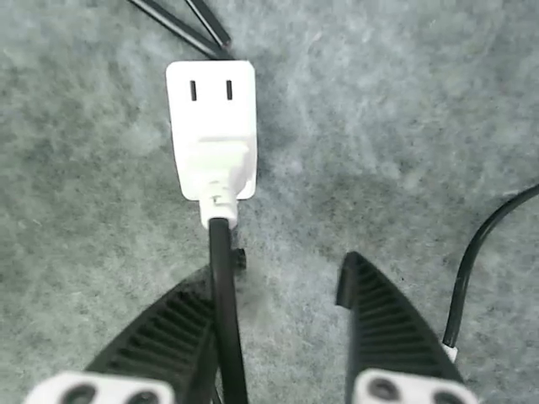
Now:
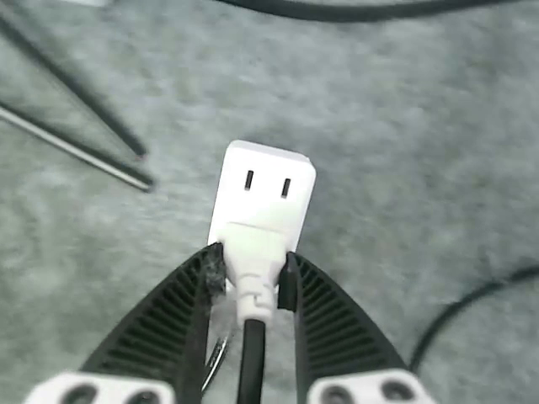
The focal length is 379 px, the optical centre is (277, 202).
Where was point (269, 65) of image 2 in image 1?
out of view
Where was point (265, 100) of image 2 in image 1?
out of view
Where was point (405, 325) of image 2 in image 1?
[465, 217]
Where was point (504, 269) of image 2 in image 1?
out of view
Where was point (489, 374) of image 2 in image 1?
[535, 272]
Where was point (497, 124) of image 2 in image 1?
out of view
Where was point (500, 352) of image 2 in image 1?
out of view
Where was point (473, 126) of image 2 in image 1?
out of view
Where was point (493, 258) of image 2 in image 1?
out of view
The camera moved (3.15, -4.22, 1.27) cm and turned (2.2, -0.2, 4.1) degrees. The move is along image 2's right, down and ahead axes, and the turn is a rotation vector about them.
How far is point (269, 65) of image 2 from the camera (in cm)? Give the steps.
Match in image 1: out of view, so can't triangulate
Depth ≈ 13.1 cm
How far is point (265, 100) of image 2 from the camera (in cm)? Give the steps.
Match in image 1: out of view, so can't triangulate
Depth ≈ 13.3 cm
